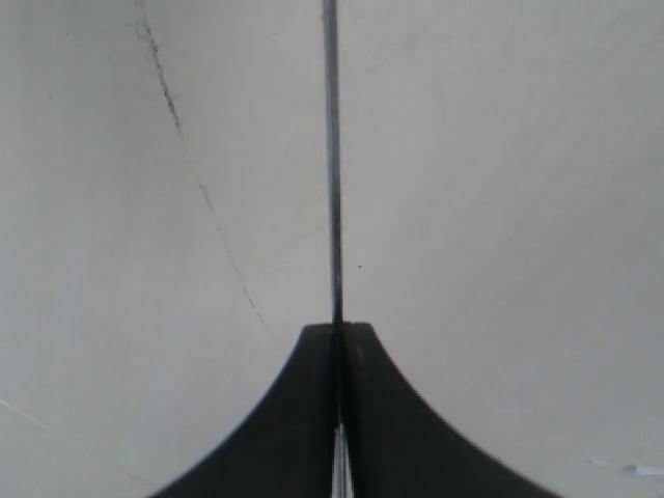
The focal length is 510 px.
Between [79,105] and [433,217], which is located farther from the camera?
[79,105]

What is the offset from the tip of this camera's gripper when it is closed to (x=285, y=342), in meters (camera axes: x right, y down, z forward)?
(-0.026, 0.034, 0.166)

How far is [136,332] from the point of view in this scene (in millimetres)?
324

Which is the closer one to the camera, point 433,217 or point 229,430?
point 433,217

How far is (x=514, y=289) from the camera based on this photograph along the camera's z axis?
219mm

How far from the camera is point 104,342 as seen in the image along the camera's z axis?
13.45 inches

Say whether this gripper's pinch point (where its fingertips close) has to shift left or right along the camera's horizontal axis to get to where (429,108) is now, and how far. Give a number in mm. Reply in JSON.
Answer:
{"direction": "right", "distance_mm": 35}

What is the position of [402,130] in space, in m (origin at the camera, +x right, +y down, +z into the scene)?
(0.028, -0.037, 0.197)

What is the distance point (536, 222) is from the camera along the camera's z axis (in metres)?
0.200

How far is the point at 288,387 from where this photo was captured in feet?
0.286

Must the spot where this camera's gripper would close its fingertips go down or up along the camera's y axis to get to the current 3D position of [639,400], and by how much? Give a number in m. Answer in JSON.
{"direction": "down", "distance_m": 0.046}

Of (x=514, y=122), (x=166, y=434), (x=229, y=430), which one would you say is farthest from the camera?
(x=166, y=434)

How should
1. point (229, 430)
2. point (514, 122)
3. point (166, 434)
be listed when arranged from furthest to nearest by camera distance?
point (166, 434), point (229, 430), point (514, 122)

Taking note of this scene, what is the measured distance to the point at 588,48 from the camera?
0.163m

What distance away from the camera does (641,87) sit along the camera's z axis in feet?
0.540

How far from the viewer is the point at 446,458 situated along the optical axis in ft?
0.217

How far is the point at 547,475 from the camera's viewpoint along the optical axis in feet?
0.899

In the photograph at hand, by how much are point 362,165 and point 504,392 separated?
0.445ft

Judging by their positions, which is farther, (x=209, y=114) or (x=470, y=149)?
(x=209, y=114)

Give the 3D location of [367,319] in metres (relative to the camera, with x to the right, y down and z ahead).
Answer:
(0.019, 0.047, 0.256)

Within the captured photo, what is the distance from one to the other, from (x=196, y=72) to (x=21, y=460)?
47.8 centimetres

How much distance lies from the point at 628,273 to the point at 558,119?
0.227 ft

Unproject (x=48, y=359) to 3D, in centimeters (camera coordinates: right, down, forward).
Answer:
(-20.5, 9.8, 37.6)

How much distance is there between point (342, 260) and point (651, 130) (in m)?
0.132

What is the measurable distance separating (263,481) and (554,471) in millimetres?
264

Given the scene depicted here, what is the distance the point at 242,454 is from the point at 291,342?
220 mm

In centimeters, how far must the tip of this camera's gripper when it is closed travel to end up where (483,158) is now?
10.9
